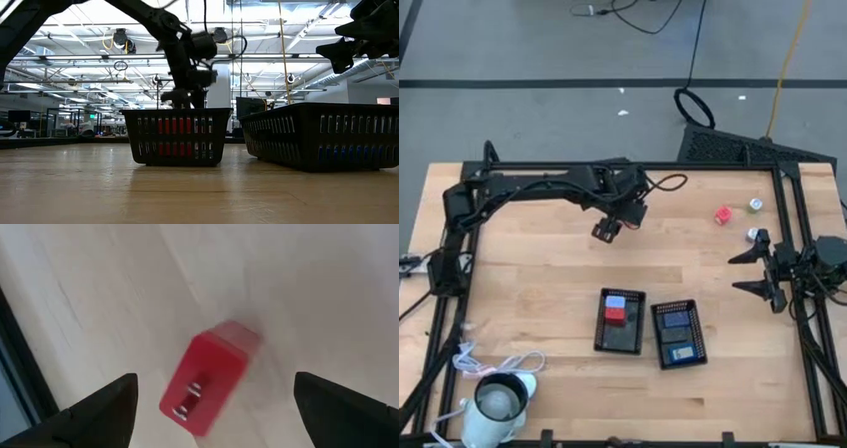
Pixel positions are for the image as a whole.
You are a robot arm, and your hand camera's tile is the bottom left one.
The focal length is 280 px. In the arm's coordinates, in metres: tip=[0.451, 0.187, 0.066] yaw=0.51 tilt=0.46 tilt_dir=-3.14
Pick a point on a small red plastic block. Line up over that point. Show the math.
Small red plastic block: at (208, 382)
Spot straight below the gripper: (223, 374)
Error right in the image: about -0.007 m
Error up in the image: about -0.004 m
Image right, in the arm's axes = (cos(yaw), sin(yaw)) = (cos(0.51), sin(0.51)) = (0.873, 0.488)
Image up, in the arm's axes = (-sin(yaw), cos(yaw)) = (-0.488, 0.873)
Move = error right * image right + error up * image up = -0.007 * (0.873, 0.488) + (-0.004) * (-0.488, 0.873) = (-0.004, -0.007) m
New position = tip + move = (0.451, 0.187) + (-0.004, -0.007) = (0.447, 0.180) m
Distance to move = sqrt((-0.004)^2 + (-0.007)^2) = 0.008 m
Lined up before the move (within 0.02 m)? 0.008 < 0.02, so yes
